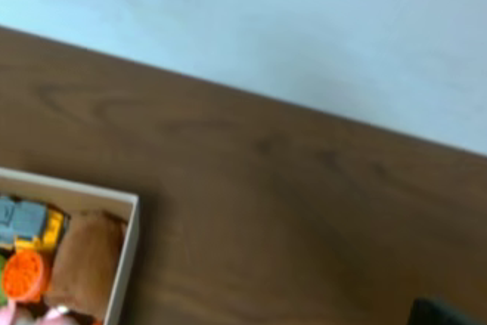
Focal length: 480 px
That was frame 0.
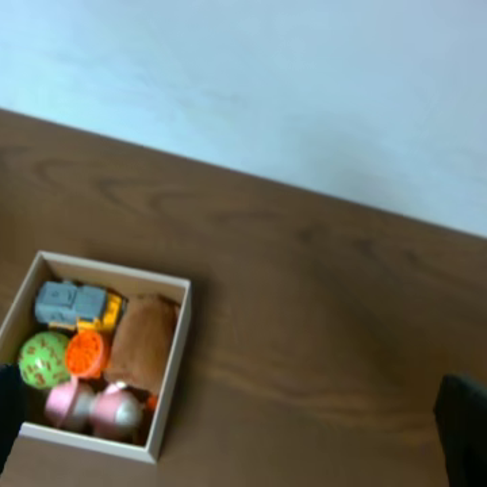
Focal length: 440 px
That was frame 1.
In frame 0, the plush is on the left.
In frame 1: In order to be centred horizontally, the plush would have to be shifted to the right.
